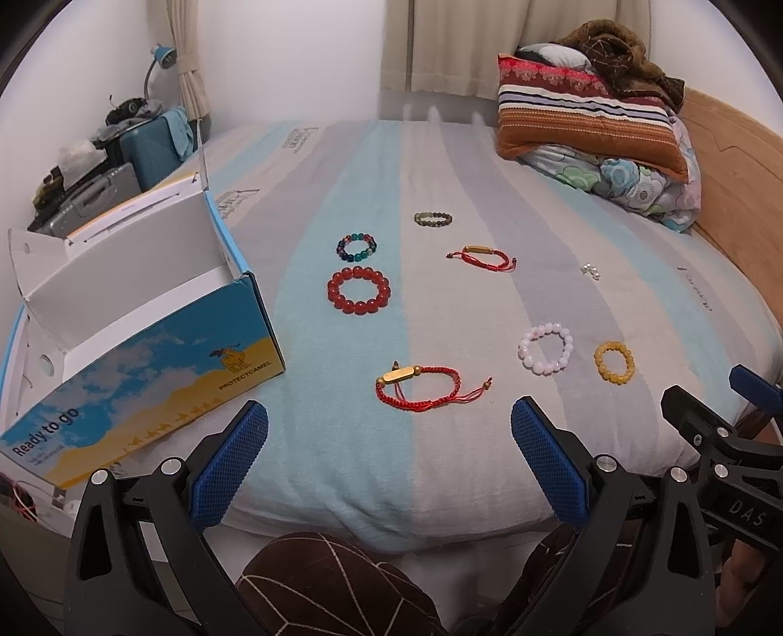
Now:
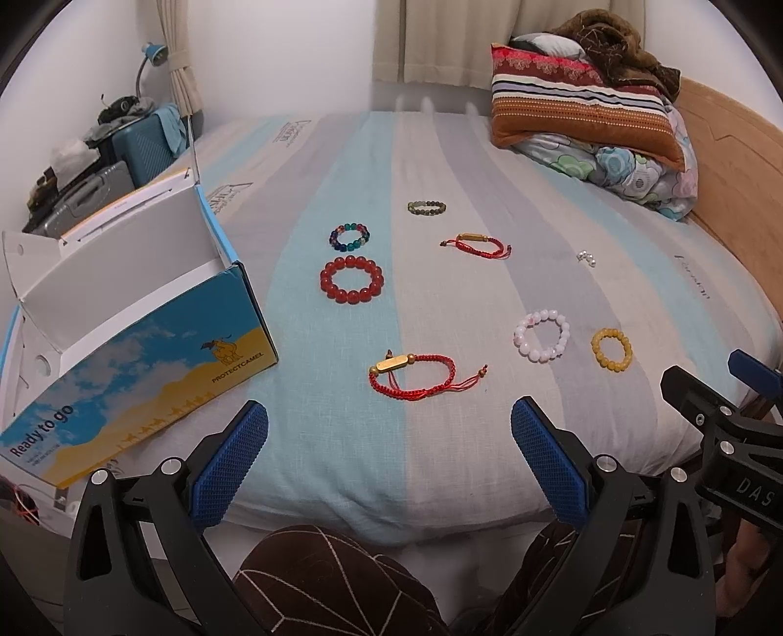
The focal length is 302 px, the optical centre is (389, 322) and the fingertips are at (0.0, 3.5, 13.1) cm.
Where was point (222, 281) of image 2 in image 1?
[233, 290]
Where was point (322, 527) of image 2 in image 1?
[326, 534]
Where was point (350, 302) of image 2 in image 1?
[357, 312]
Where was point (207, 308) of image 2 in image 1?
[218, 317]
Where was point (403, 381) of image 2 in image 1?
[409, 392]
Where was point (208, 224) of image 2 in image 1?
[217, 230]
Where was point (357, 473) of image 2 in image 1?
[364, 482]
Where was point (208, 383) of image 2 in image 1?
[215, 390]
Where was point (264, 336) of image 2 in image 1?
[273, 346]
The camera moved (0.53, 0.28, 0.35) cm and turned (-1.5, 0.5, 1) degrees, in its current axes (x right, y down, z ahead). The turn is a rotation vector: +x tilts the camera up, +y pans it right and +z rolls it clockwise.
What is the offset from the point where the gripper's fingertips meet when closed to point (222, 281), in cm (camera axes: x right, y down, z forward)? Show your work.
In image 1: (233, 290)
Lens distortion: too large to triangulate
Estimated depth ≈ 18.3 cm
Right of the camera ≈ -11.4 cm
Down from the camera ≈ -2.8 cm
From the fingertips = (right, down, depth) - fingertips = (-11.4, -2.8, 18.3) - (0.0, 3.5, 13.1) = (-11.4, -6.3, 5.2) cm
Between the fingers? no
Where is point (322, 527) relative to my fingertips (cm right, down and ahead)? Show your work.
In image 1: (326, 534)
Lens distortion: too large to triangulate
Estimated depth ≈ 22.2 cm
Right of the camera ≈ -6.1 cm
Down from the camera ≈ 18.6 cm
From the fingertips = (right, down, depth) - fingertips = (-6.1, 18.6, 22.2) - (0.0, 3.5, 13.1) = (-6.1, 15.1, 9.1) cm
Between the fingers? no
